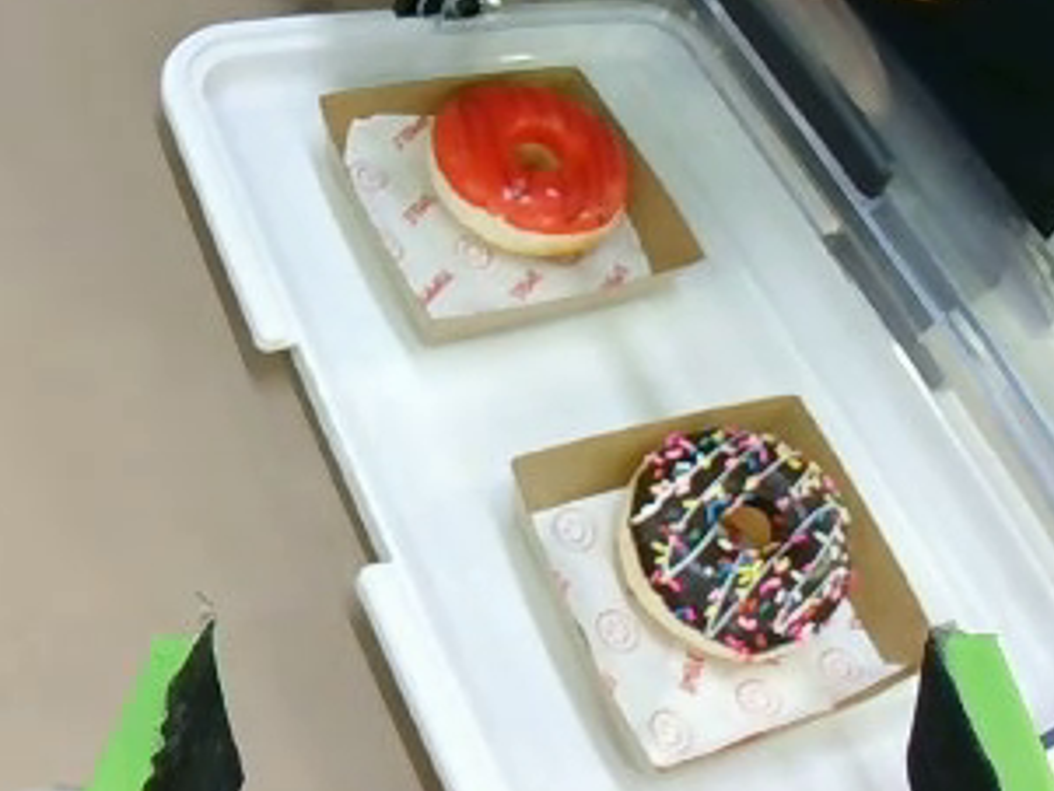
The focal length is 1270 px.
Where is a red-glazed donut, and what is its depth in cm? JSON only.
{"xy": [530, 169], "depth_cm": 56.9}
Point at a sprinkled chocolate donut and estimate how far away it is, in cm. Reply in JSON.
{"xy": [733, 537], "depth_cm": 47.3}
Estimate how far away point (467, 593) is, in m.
0.459
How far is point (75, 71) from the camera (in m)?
0.564
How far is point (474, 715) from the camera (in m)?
0.430
